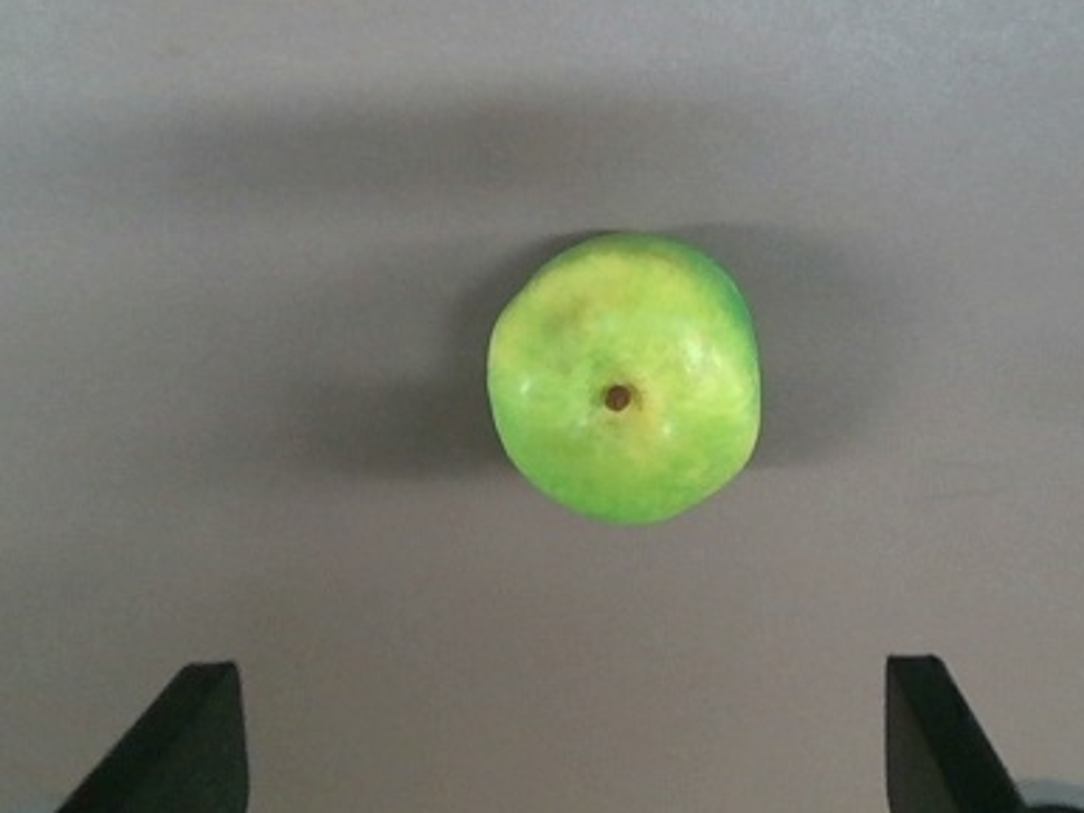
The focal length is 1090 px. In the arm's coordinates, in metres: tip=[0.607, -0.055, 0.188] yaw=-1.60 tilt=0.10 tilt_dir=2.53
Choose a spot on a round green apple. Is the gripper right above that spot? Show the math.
Round green apple: pixel (620, 355)
Spot straight below the gripper: (616, 414)
Error right in the image ≈ 0.001 m
Error up in the image ≈ 0.016 m
Image right, in the arm's axes = (cos(yaw), sin(yaw)) = (cos(-1.60), sin(-1.60)) = (-0.029, -1.000)
Image up, in the arm's axes = (-sin(yaw), cos(yaw)) = (1.000, -0.029)
Move = error right × image right + error up × image up = 0.001 × (-0.029, -1.000) + 0.016 × (1.000, -0.029) = (0.016, -0.001) m
Goal = tip + move = (0.607, -0.055) + (0.016, -0.001) = (0.623, -0.056) m
Length of the move = √(0.016² + (-0.001)²) = 0.016 m
Lined up (within 0.02 m)? 0.016 < 0.02, so yes
